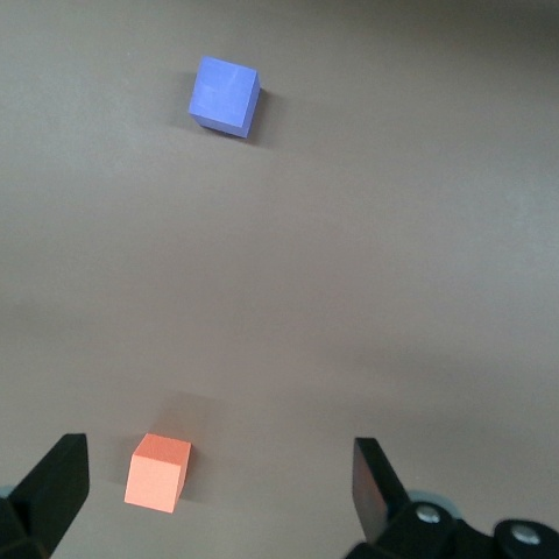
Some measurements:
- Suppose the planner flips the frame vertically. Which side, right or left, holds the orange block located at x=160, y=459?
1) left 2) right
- 1
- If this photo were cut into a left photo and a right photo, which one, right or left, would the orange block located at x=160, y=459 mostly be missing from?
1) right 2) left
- 1
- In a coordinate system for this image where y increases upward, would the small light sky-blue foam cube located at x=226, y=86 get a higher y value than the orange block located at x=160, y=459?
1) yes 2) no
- 1
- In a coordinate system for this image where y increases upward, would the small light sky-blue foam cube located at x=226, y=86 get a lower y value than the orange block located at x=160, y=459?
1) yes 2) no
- 2
